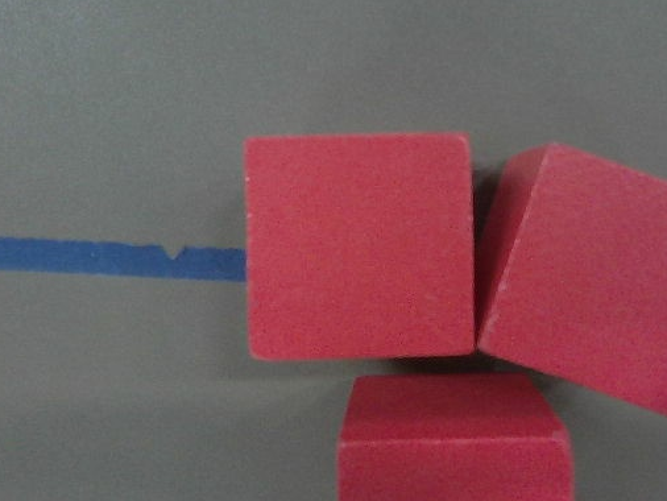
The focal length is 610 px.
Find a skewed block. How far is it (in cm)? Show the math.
Location: (616, 276)
Edges: (566, 378), (638, 171)
Span in pixels = sqrt((638 - 566)^2 + (378 - 171)^2) = 219 px
Actual span ≈ 5.0 cm
Depth = focal length * actual span / span in pixels = 610 * 5.0 / 219 = 13.9 cm
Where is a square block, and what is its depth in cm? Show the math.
Location: (360, 248)
Edges: (247, 249), (472, 243)
Span in pixels = sqrt((472 - 247)^2 + (249 - 243)^2) = 225 px
Actual span ≈ 5.0 cm
Depth = focal length * actual span / span in pixels = 610 * 5.0 / 225 = 13.6 cm
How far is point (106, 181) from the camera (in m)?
0.18
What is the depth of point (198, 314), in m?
0.19
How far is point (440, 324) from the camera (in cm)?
13.8
